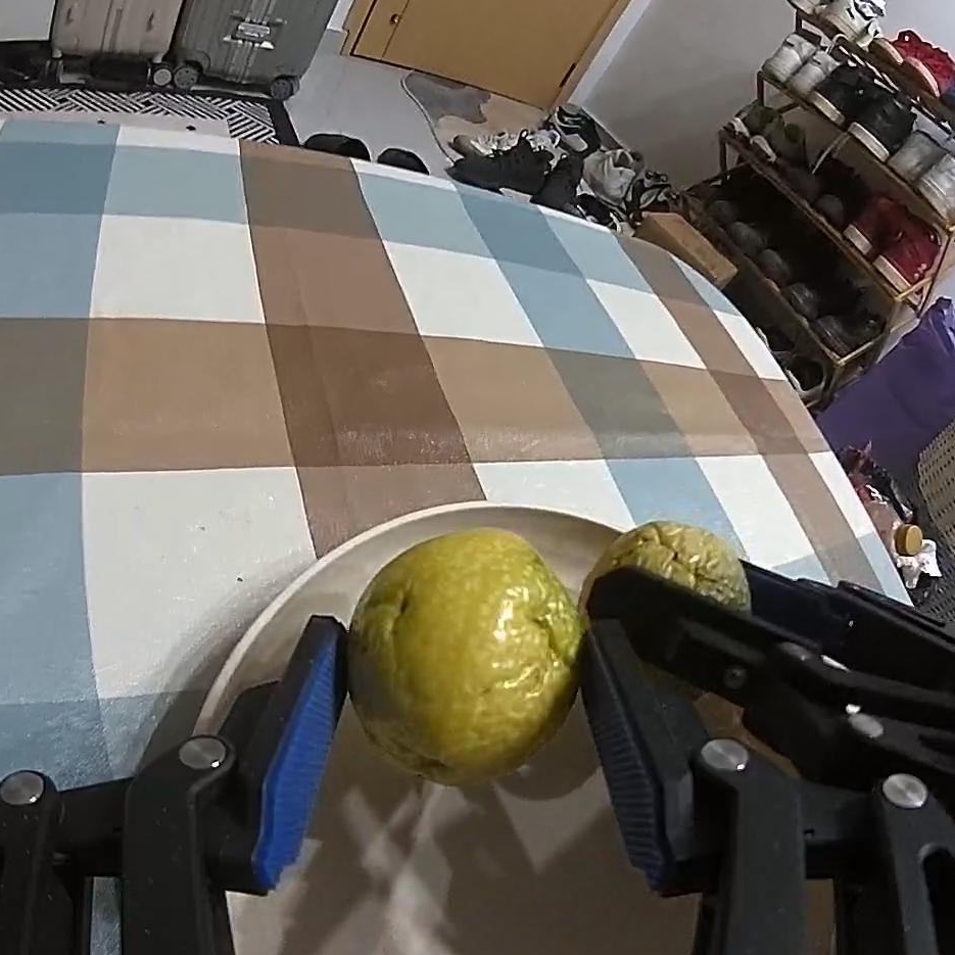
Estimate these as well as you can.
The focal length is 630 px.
**Measure the width of the green fruit at pixel (466, 632) from the image. Report lengths in mm. Return JSON.**
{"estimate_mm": 42}

